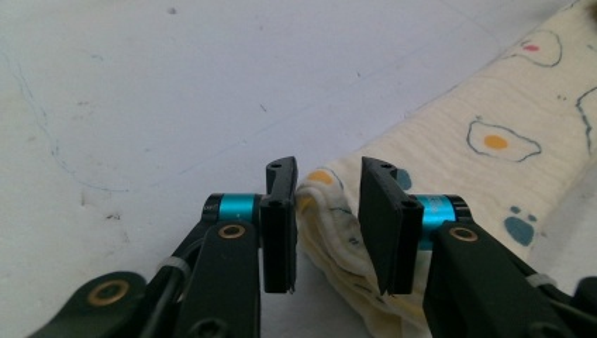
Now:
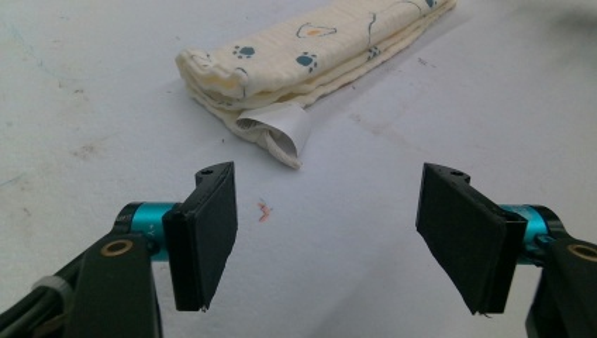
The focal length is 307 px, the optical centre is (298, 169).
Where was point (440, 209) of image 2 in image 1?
on the gripper
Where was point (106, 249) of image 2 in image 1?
on the gripper
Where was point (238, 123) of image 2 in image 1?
out of view
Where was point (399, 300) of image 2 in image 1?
out of view
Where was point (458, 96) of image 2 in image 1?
out of view
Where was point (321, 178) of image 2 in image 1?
out of view
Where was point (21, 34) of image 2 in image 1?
[33, 85]
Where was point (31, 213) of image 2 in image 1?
out of view
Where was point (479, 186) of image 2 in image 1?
out of view
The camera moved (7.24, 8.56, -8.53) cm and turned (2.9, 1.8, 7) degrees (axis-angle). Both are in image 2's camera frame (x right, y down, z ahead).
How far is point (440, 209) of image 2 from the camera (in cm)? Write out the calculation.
Match in image 1: it moves with the camera, so can't triangulate
Depth ≈ 8.9 cm
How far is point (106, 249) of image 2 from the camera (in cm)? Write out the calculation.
Match in image 1: it moves with the camera, so can't triangulate
Depth ≈ 6.3 cm
